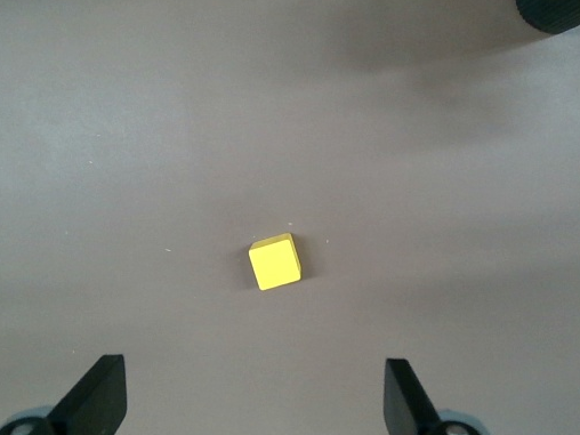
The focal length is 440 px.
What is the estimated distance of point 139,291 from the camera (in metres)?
0.562

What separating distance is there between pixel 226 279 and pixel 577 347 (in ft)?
1.472

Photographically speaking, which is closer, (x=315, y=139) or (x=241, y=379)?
(x=315, y=139)

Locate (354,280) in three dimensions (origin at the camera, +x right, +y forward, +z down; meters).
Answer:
(0.080, 0.551, 0.078)

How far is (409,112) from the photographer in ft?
1.706

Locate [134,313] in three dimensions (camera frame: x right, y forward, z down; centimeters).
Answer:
(-20.0, 56.6, 12.3)

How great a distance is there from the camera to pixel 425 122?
0.521 m

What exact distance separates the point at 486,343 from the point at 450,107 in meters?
0.296

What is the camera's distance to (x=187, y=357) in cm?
57.3

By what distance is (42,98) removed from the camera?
530 mm

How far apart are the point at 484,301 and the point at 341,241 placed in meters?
0.194

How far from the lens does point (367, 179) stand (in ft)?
1.749

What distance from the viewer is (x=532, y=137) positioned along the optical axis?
1.705 ft

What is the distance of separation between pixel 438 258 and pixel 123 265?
393mm

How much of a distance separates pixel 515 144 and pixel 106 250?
0.516 metres

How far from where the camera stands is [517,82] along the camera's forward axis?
0.511 meters

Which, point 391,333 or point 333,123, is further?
point 391,333

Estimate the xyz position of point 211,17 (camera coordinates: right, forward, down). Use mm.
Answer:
(-92, 511, -235)

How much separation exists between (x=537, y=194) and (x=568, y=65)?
153 millimetres

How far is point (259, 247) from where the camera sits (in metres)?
0.498
